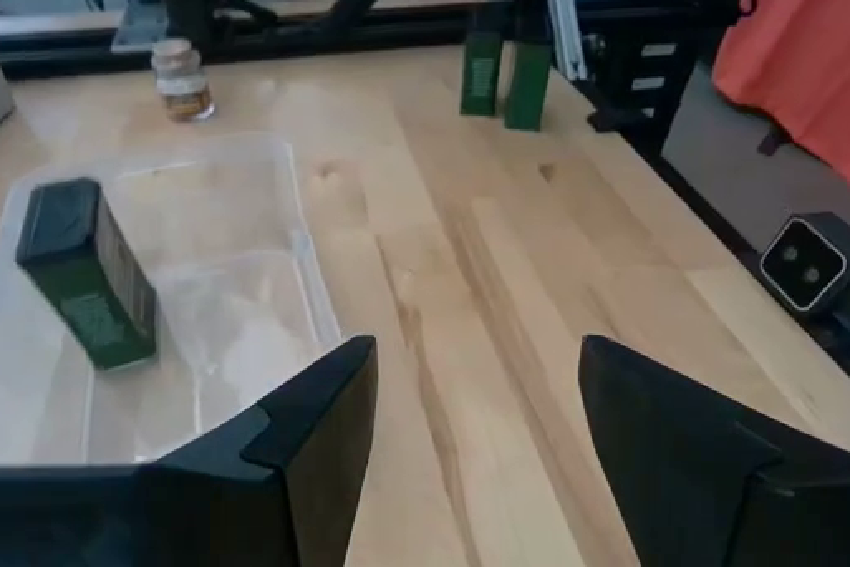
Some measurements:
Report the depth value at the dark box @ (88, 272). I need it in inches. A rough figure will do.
Estimated at 9 inches.
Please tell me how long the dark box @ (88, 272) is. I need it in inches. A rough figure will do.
Roughly 4 inches at its longest.
